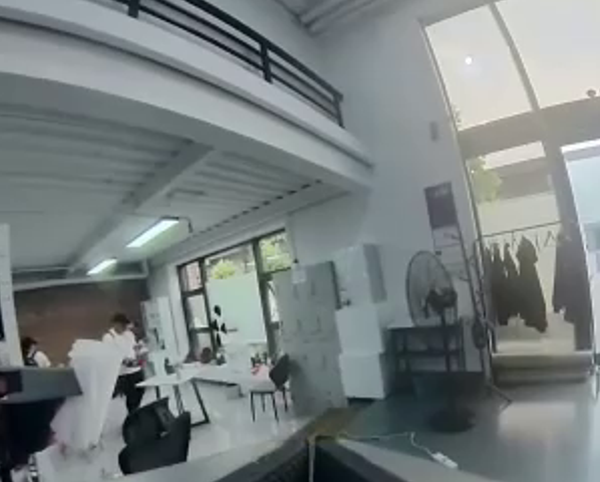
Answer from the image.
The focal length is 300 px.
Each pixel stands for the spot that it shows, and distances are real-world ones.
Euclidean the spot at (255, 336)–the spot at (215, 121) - 3.7 m
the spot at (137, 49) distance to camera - 1.5 m
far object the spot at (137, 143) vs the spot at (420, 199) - the spot at (420, 199)
